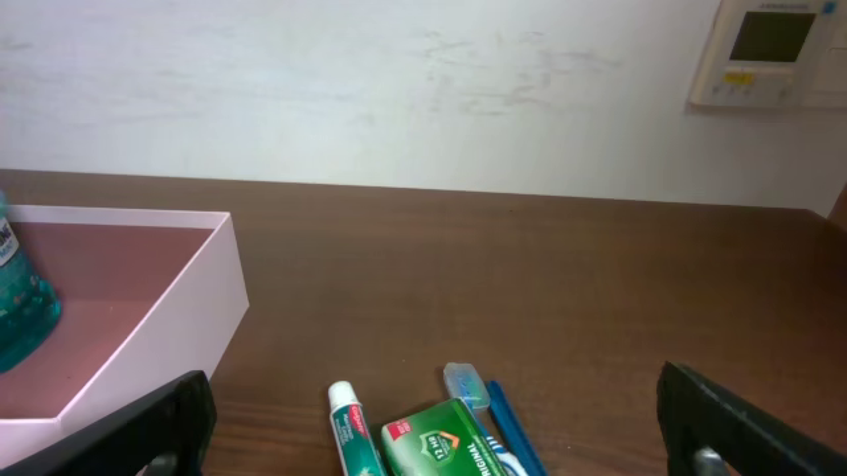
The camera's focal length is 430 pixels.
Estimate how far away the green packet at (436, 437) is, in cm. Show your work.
Actual span ≈ 5.8 cm
Edge pixels: (383, 437), (483, 437)
Span in the image = 483 − 383 = 100 px
Distance from the camera = focal length × actual span / span in the image = 430 × 5.8 / 100 = 24.9 cm
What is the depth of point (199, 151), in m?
0.616
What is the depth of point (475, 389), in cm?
29.3
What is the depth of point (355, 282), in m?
0.425
